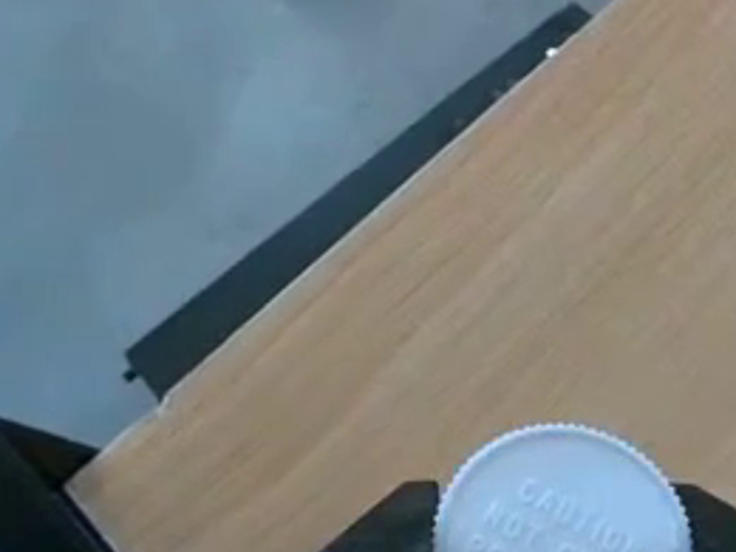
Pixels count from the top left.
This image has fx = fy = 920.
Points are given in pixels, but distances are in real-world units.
What is the direct line distance between the spot at pixel (92, 278) and the spot at pixel (383, 383)? Reply in plain English. About 1195 mm apart.
What is the direct line distance between the spot at pixel (205, 321) and the spot at pixel (52, 75)? Reply in plain English. About 816 mm apart.
What is the direct line distance between the spot at pixel (276, 182) and the spot at pixel (689, 140)? Reply in plain English. About 1148 mm apart.
